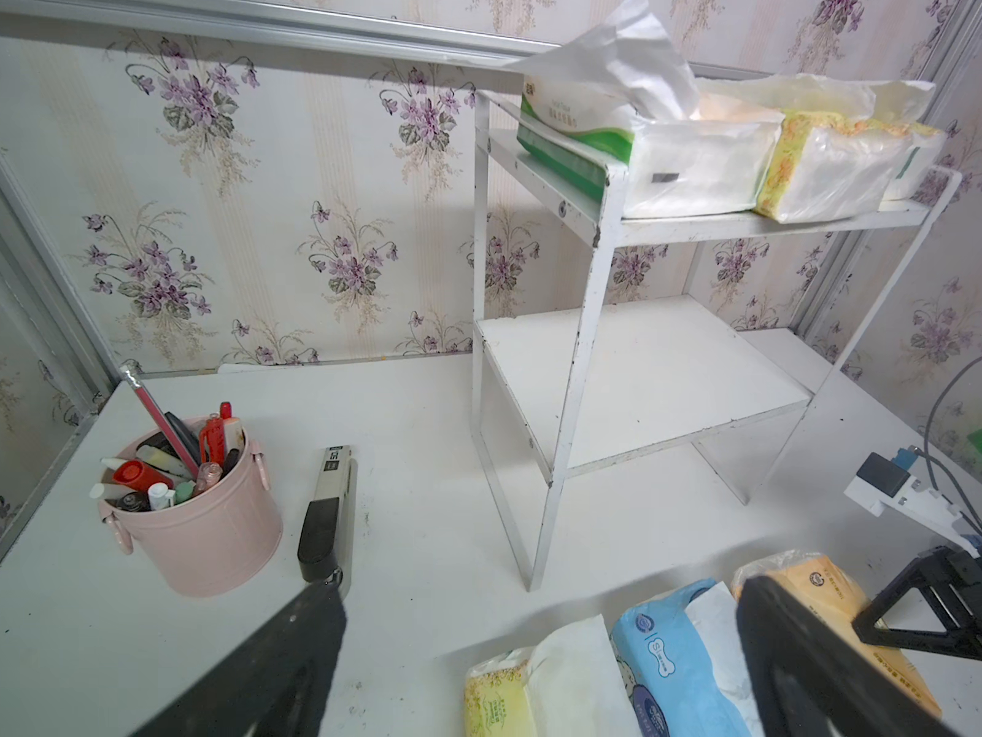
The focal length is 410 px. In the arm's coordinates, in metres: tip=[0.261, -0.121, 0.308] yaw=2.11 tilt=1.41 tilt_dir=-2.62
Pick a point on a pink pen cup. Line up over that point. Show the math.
Pink pen cup: pixel (208, 541)
Spot straight below the gripper: below the image
Error right in the image ~ -0.233 m
Error up in the image ~ 0.138 m
Image right, in the arm's axes = (cos(yaw), sin(yaw)) = (cos(2.11), sin(2.11)) = (-0.513, 0.858)
Image up, in the arm's axes = (-sin(yaw), cos(yaw)) = (-0.858, -0.513)
Move = error right * image right + error up * image up = -0.233 * (-0.513, 0.858) + 0.138 * (-0.858, -0.513) = (0.001, -0.271) m
New position = tip + move = (0.261, -0.121) + (0.001, -0.271) = (0.262, -0.392) m
Length of the move = sqrt(0.001**2 + (-0.271)**2) = 0.271 m
Lined up already (within 0.02 m)? 0.271 >= 0.02, so no
